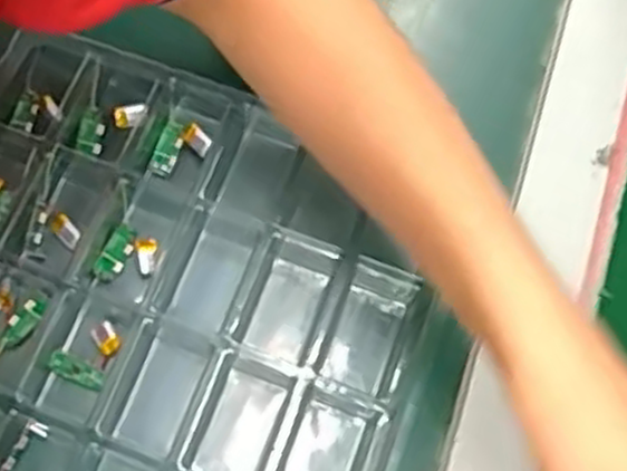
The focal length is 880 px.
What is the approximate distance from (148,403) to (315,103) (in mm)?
153

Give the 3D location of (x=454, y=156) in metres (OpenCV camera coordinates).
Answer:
(0.051, -0.029, 0.325)

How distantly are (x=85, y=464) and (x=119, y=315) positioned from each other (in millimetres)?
67

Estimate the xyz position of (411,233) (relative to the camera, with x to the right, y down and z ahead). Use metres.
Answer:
(0.036, -0.001, 0.332)

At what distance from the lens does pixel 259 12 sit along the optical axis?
0.34 meters

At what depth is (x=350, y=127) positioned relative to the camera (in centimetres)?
33.5

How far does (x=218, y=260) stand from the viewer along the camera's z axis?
412 millimetres

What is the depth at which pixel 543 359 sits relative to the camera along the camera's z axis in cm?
30.8

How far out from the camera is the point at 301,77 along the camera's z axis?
34.4 cm

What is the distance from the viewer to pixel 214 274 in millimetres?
412

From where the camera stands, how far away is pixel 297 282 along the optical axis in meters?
0.41

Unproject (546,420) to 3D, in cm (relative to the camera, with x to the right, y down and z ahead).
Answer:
(7.8, 6.3, 30.7)

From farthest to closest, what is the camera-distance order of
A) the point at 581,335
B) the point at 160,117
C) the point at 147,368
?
the point at 160,117, the point at 147,368, the point at 581,335

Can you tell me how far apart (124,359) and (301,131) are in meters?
0.13

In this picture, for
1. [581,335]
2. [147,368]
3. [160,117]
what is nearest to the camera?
[581,335]

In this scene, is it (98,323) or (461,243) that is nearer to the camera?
(461,243)

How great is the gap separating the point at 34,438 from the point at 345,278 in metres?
0.15

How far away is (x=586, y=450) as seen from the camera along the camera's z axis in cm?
30.2

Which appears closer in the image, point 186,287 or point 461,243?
point 461,243

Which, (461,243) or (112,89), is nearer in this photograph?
(461,243)

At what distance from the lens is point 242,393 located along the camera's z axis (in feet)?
1.30

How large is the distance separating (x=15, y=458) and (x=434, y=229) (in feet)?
0.66

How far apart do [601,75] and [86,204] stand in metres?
0.27
